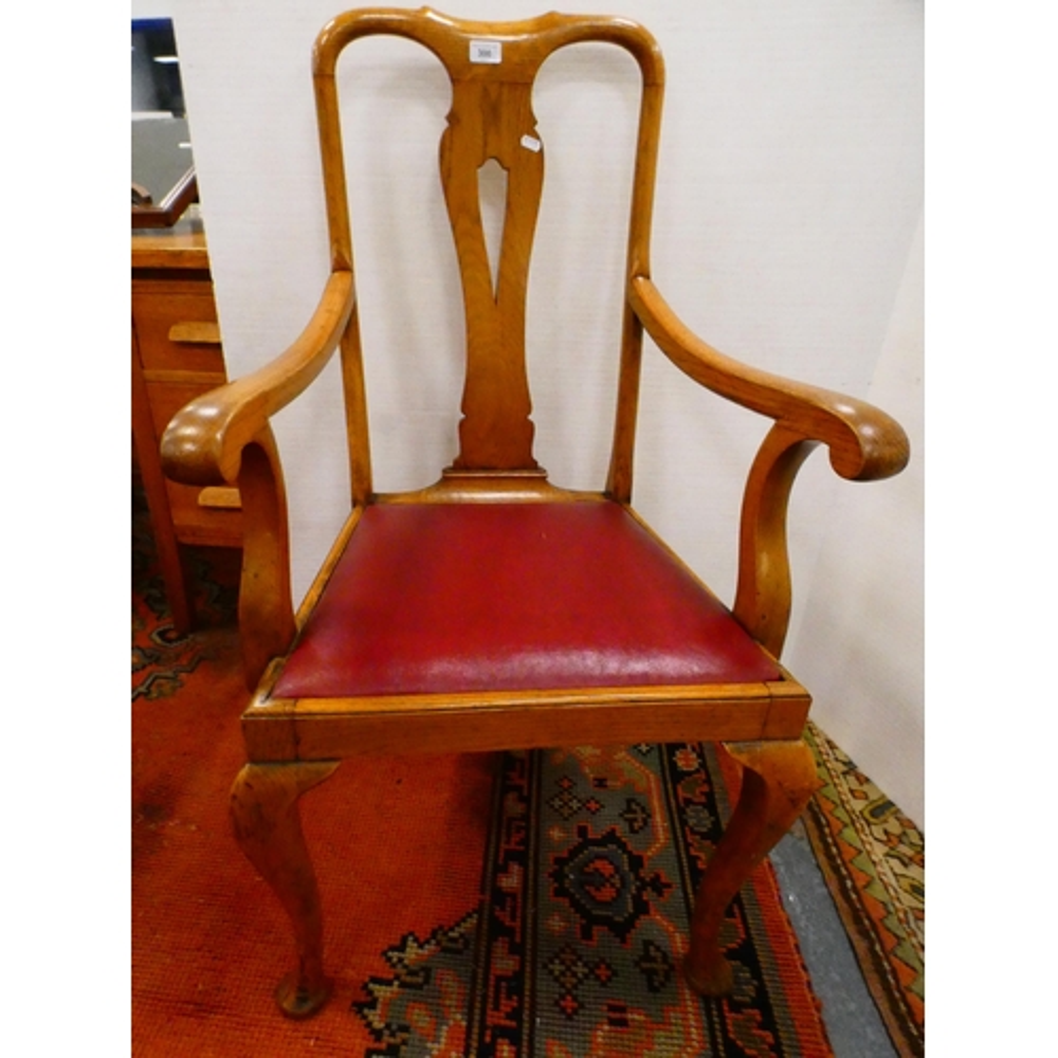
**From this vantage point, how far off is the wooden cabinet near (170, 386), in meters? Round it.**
roughly 1.29 m

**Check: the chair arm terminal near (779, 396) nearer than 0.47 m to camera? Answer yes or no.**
no

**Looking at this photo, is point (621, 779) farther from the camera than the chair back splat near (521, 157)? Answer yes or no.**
yes

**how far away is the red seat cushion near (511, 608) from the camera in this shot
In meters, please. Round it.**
roughly 0.77 m

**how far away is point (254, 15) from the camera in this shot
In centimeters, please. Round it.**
roughly 97 cm

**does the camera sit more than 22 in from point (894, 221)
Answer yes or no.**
yes

